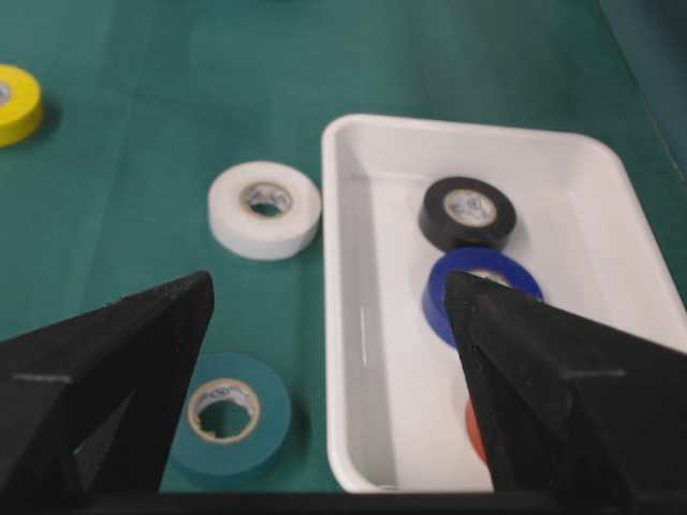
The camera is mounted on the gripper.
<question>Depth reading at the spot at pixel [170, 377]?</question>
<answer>Approximately 13.2 centimeters.</answer>
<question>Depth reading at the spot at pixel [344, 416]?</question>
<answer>Approximately 34.5 centimeters.</answer>
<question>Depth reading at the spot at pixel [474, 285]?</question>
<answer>Approximately 13.4 centimeters.</answer>
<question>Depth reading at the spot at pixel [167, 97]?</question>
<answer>Approximately 54.9 centimeters.</answer>
